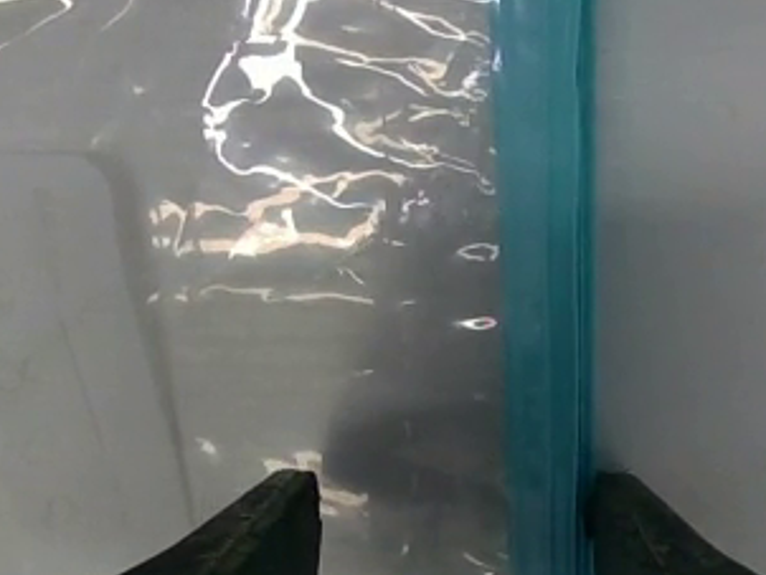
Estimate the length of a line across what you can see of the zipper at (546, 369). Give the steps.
Actual span ≈ 1.2 cm
Edge pixels: (505, 370), (592, 369)
Span in the image = sqrt((592 - 505)^2 + (370 - 369)^2) = 87 px
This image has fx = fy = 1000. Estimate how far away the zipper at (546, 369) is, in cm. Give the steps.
Depth = focal length * actual span / span in the image = 1000 * 1.2 / 87 = 13.8 cm
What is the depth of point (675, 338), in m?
0.136
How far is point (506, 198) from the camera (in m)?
0.132
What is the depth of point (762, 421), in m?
0.138
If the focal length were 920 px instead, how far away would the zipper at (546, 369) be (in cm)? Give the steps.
Depth = focal length * actual span / span in the image = 920 * 1.2 / 87 = 12.7 cm
